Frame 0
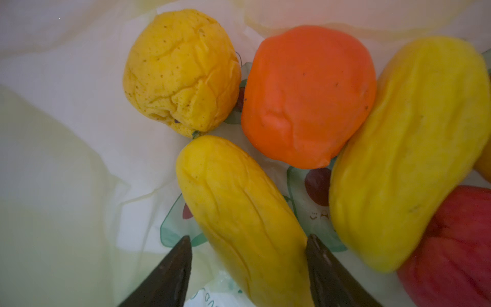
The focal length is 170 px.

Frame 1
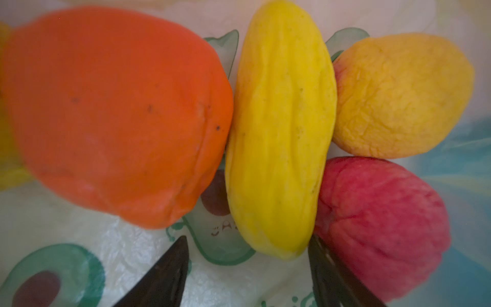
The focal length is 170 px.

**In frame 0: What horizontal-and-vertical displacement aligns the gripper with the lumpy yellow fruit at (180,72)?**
Left by 34 mm, then up by 80 mm

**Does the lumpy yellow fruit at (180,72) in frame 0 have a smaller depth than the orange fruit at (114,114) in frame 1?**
Nope

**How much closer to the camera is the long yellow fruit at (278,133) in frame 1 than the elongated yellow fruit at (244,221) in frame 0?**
21 mm

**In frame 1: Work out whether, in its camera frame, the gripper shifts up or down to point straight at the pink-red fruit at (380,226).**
Up

